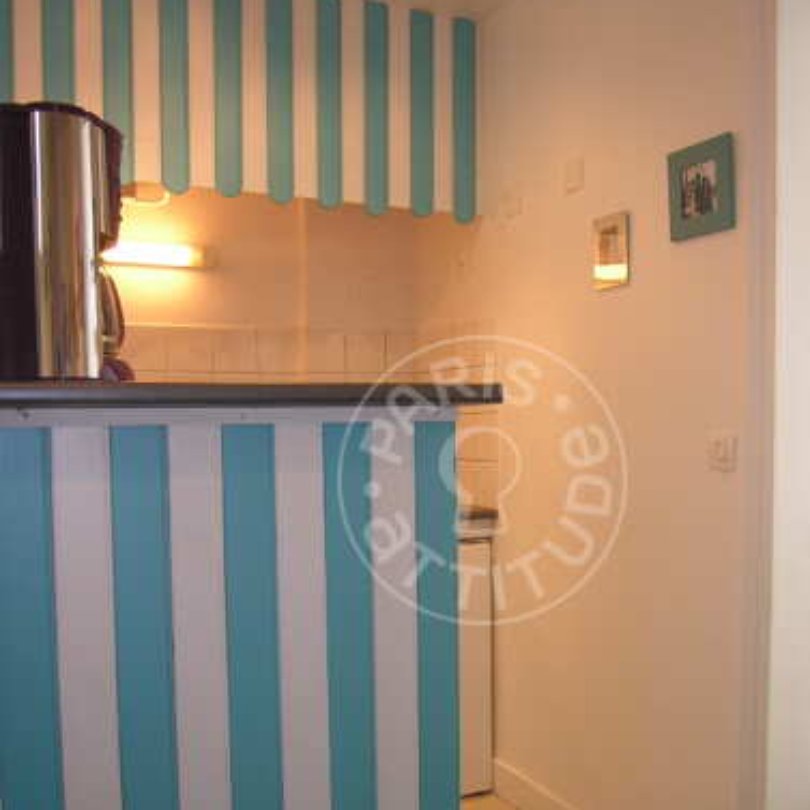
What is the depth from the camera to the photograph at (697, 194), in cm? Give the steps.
Opposite edges: (699, 141), (704, 237)
Physical span across the line of sight ~ 21.5 cm
Apparent span = sqrt((704 - 699)**2 + (237 - 141)**2) = 96 px
Focal length ~ 890 px
Distance = focal length * physical span / apparent span = 890 * 21.5 / 96 = 199.3 cm
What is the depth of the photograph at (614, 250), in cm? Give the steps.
Opposite edges: (612, 213), (612, 289)
Physical span across the line of sight ~ 19.2 cm
Apparent span = 289 - 213 = 76 px
Distance = focal length * physical span / apparent span = 890 * 19.2 / 76 = 224.8 cm
